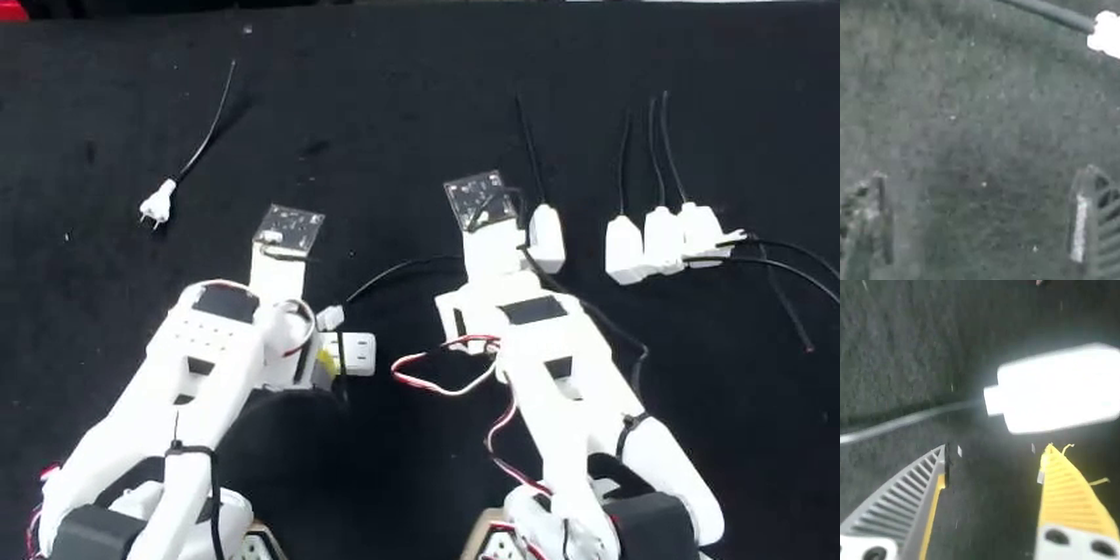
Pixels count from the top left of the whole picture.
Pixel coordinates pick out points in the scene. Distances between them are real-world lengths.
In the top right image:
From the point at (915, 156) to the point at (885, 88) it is 1.7 cm.
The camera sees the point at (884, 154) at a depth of 13.7 cm.
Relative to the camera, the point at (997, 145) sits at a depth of 13.8 cm.
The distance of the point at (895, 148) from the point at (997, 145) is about 2.3 cm.
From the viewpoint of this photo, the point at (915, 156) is 13.8 cm away.
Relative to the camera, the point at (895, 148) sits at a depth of 13.7 cm.
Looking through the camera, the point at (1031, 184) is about 13.9 cm away.
